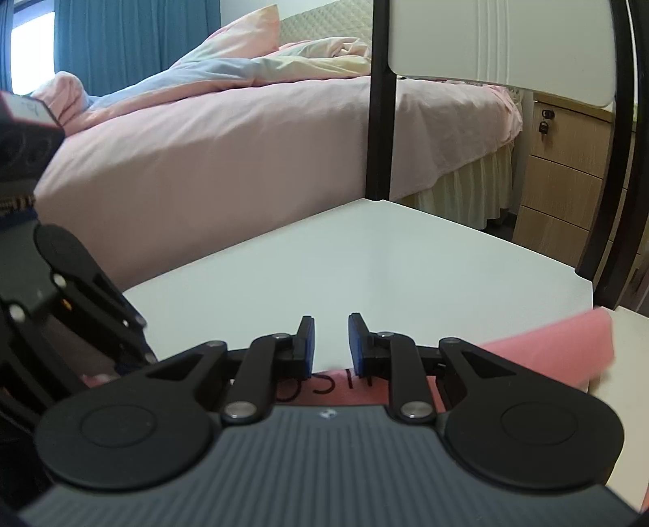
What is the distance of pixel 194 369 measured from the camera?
0.072 metres

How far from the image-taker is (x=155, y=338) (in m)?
0.200

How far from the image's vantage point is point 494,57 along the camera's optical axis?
0.797 ft

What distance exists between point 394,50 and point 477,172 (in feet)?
1.559

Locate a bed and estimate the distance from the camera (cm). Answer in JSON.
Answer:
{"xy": [243, 142], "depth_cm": 31.2}

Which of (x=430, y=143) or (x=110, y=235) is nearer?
(x=110, y=235)

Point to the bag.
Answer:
[548,349]

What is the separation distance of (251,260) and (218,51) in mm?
834

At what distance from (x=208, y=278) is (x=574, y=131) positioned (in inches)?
30.81

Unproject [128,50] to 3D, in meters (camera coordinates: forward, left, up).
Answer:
(1.740, 1.758, 1.758)

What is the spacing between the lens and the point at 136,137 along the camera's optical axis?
250mm

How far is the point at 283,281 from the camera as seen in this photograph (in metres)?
0.261

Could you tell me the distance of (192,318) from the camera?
0.221 m

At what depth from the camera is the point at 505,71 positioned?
241mm

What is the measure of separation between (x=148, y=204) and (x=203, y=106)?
13.6 centimetres

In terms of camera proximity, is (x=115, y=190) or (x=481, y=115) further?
(x=481, y=115)

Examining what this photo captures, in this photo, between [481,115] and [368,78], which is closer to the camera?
[368,78]

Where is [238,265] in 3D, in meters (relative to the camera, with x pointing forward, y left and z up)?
(0.286, 0.090, -0.015)

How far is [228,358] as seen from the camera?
88 millimetres
